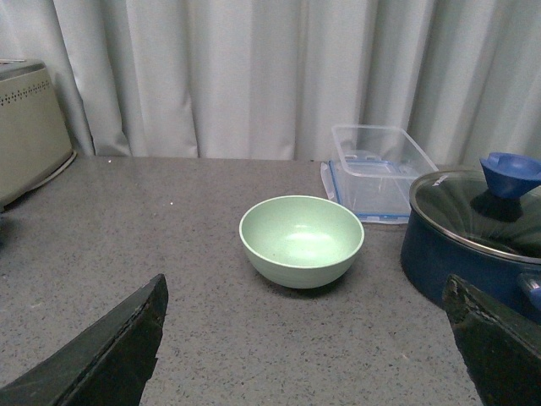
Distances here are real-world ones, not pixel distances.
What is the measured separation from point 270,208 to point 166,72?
0.349m

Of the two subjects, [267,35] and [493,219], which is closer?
[493,219]

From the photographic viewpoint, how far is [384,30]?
602mm

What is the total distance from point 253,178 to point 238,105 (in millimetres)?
141

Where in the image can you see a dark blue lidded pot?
(477, 233)

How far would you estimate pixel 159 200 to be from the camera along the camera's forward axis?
557 mm

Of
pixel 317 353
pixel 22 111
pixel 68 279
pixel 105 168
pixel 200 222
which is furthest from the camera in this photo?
pixel 105 168

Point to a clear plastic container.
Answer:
(376, 169)

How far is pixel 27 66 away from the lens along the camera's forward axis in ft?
1.817

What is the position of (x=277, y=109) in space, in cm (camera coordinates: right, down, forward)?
(1.3, -18.7, 64.4)

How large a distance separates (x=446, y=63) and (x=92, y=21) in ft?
2.060

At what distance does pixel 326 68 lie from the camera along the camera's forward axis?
0.611 metres

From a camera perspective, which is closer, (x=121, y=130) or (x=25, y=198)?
(x=25, y=198)

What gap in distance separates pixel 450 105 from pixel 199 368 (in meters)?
0.636

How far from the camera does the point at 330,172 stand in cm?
62.3

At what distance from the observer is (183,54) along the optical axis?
593 mm

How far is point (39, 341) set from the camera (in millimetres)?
317

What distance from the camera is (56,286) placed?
15.04 inches

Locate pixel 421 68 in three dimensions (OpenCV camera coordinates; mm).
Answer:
(284, -263, 631)
